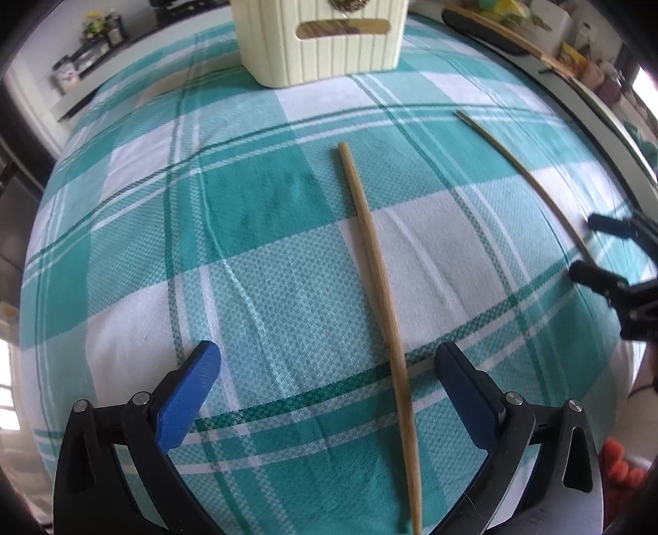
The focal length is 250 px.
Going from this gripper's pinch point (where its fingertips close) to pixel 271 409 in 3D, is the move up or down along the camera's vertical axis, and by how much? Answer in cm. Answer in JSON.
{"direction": "down", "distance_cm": 2.6}

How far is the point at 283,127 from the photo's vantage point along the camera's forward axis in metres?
0.166

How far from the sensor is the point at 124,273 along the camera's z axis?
0.123 metres

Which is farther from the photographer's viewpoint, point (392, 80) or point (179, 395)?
point (392, 80)

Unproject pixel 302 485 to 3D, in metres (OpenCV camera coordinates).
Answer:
(-0.011, 0.097, 0.085)

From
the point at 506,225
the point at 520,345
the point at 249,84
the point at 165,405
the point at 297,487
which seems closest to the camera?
the point at 165,405

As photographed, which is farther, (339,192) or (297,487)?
(339,192)

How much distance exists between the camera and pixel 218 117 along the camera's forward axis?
176 mm

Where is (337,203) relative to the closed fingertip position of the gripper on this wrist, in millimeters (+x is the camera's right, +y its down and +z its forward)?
(6, -74, 9)

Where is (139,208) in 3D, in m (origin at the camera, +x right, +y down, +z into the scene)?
(-0.134, -0.046, 0.141)

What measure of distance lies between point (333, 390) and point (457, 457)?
0.242ft

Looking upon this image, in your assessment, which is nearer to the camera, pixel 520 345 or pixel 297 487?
pixel 297 487

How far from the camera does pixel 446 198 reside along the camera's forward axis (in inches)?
5.59

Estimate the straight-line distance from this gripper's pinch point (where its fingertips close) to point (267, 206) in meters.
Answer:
0.080

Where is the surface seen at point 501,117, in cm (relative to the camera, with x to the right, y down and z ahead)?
(19.3, -17.2, 19.1)

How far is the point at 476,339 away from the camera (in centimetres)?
11.1

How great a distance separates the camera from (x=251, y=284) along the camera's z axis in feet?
0.400

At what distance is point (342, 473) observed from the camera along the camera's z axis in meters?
0.088

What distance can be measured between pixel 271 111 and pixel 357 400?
0.693ft

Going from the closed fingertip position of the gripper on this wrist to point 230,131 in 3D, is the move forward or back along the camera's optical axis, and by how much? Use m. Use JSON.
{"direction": "forward", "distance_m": 0.036}

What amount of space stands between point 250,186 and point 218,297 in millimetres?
71

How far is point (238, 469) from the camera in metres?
0.087

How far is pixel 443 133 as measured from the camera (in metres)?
0.168

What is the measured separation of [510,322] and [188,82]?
0.396 metres

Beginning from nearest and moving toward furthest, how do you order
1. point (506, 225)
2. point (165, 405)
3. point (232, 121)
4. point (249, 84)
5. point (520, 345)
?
point (165, 405) < point (520, 345) < point (506, 225) < point (232, 121) < point (249, 84)

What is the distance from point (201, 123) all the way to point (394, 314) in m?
0.213

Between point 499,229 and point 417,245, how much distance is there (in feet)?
0.206
